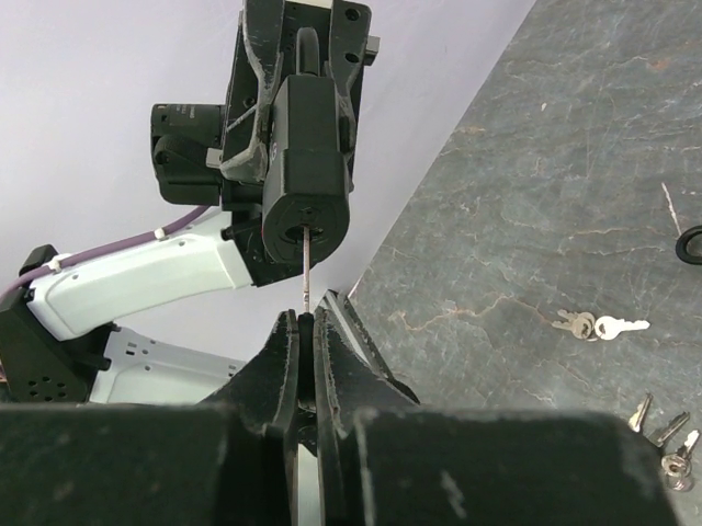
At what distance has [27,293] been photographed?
0.367 meters

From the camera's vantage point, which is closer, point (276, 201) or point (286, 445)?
point (286, 445)

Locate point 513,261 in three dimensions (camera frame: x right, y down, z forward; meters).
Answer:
(0.175, -0.002, 0.529)

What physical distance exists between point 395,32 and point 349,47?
20.83 inches

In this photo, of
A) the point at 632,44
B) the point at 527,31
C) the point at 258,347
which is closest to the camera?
the point at 632,44

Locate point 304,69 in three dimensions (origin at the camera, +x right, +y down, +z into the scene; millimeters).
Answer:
(-18, -74, 180)

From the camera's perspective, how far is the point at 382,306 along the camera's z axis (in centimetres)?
70.3

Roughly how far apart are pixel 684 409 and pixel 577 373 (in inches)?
3.28

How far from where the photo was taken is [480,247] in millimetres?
580

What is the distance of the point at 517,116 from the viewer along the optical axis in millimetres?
616

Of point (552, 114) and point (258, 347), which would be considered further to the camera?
point (258, 347)

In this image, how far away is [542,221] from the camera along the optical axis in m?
0.517

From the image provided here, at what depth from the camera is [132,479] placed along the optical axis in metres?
0.030

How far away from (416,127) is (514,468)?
0.788 metres

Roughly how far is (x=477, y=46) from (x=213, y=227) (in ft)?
1.911

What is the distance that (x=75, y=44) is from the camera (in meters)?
0.584

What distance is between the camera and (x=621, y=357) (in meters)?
0.396

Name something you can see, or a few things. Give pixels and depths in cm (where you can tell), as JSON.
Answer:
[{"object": "thin silver key", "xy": [306, 267]}, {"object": "black padlock", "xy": [308, 163], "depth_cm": 15.1}]
